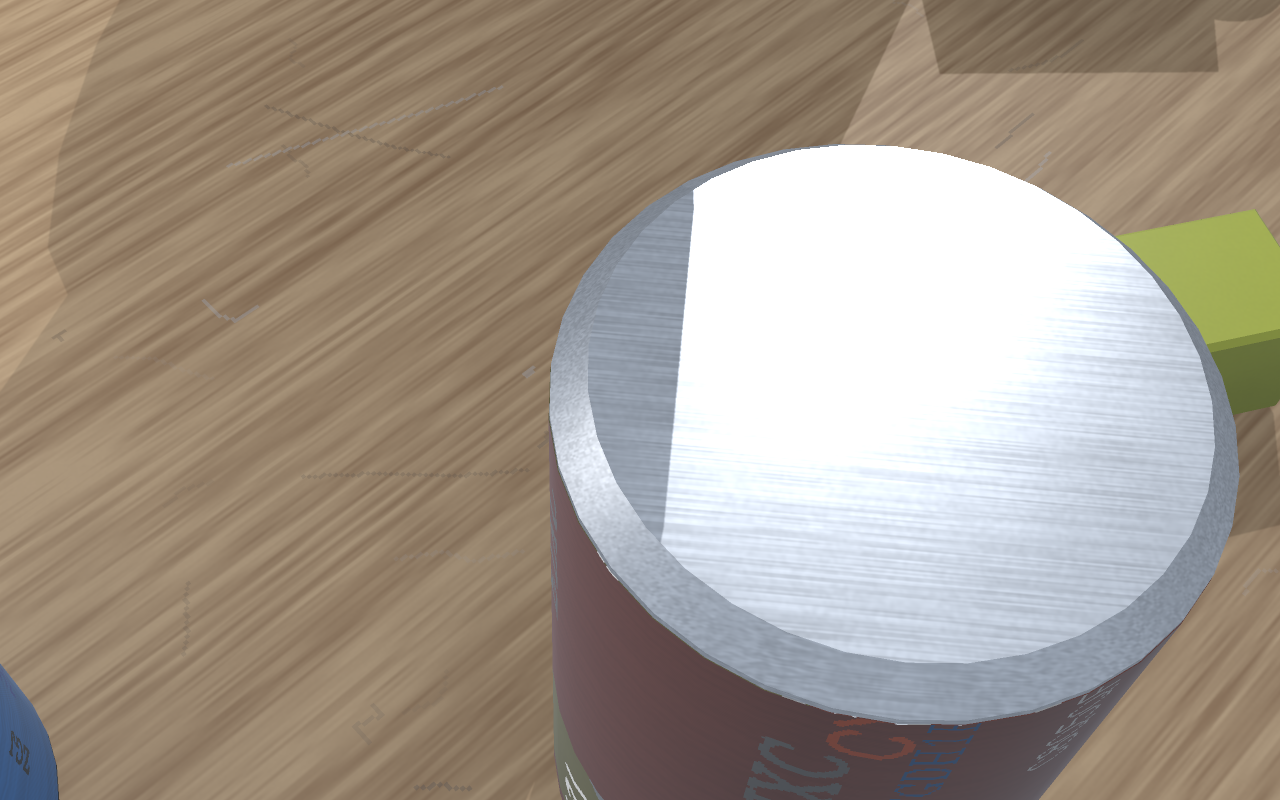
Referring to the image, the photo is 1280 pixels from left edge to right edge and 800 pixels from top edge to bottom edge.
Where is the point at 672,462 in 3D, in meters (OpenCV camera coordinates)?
(0.003, 0.006, 0.147)

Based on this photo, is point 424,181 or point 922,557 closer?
point 922,557

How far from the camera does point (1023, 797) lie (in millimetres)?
170

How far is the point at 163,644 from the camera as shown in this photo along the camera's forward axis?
25.1 centimetres

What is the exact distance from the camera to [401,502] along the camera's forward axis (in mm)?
269

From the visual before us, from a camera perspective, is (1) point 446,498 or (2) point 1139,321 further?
(1) point 446,498

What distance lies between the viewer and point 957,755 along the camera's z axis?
14.5 centimetres

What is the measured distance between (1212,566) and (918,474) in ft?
0.101

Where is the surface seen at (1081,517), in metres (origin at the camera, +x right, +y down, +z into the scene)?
(0.044, 0.012, 0.145)

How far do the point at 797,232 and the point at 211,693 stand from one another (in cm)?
14.0

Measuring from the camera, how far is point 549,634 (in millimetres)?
255

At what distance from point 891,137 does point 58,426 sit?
0.185 m

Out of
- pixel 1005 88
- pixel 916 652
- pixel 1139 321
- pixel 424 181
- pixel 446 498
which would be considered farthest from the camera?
pixel 1005 88

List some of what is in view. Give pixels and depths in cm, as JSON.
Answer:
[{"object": "can", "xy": [868, 485], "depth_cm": 14.6}]

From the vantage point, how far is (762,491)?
145 millimetres

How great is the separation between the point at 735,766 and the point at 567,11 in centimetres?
23.1

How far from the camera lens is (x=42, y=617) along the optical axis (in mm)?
253

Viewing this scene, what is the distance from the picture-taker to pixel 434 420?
0.279 meters
